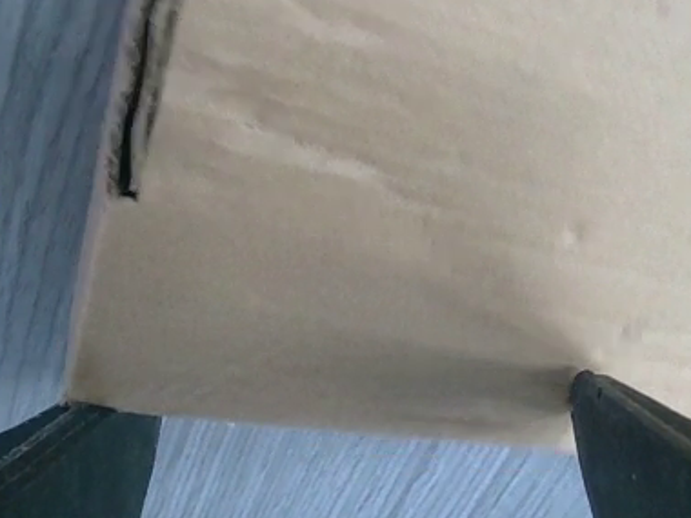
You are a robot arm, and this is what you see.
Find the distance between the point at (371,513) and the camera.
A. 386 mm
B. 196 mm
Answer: B. 196 mm
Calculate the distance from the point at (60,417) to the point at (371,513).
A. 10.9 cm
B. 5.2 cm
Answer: A. 10.9 cm
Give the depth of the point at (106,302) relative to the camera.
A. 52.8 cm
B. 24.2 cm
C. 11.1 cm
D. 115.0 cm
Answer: C. 11.1 cm
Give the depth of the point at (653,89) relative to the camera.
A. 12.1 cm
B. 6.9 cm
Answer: A. 12.1 cm
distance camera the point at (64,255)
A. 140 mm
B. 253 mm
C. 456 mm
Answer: A. 140 mm
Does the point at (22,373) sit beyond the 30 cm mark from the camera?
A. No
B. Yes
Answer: A. No
